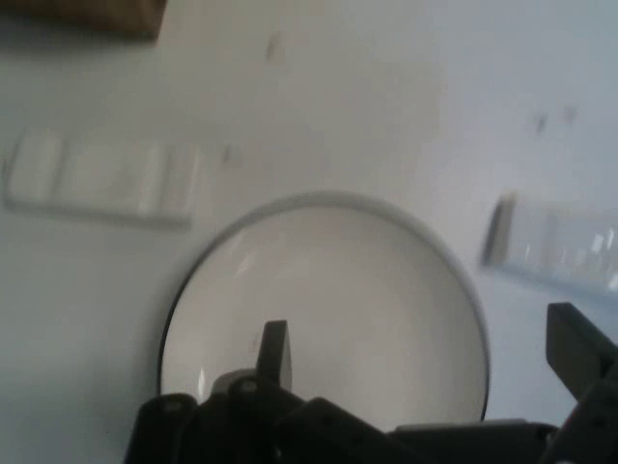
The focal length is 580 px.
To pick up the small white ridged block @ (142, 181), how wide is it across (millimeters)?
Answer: 46 mm
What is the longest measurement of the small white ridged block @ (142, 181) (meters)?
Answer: 0.112 m
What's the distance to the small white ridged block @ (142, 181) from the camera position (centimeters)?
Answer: 36.0 cm
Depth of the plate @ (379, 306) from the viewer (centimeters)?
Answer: 36.1 cm
